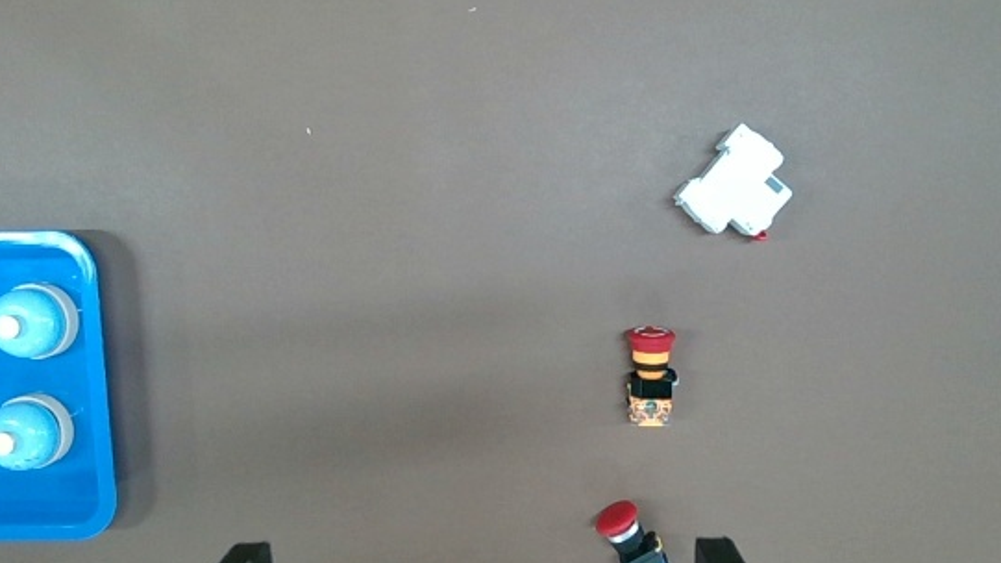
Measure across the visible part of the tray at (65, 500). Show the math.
Physical size: about 26.5 cm
Edge pixels: (25, 232), (25, 539)
Apparent size = 539 - 232 = 307 px
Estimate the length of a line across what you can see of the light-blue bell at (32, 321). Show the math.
Physical size: about 6.1 cm
Edge pixels: (32, 284), (32, 358)
Apparent size = 358 - 284 = 74 px
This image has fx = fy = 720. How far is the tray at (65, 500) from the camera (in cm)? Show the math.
Depth = focal length * physical size / apparent size = 720 * 26.5 / 307 = 62.1 cm
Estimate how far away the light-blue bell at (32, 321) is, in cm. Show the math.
Depth = focal length * physical size / apparent size = 720 * 6.1 / 74 = 59.4 cm
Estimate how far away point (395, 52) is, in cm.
58.1
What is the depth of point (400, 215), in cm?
59.6
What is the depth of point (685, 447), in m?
0.608
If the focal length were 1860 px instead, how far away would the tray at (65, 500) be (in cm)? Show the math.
Depth = focal length * physical size / apparent size = 1860 * 26.5 / 307 = 160.6 cm
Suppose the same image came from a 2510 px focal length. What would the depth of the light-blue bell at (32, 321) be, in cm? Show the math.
Depth = focal length * physical size / apparent size = 2510 * 6.1 / 74 = 206.9 cm
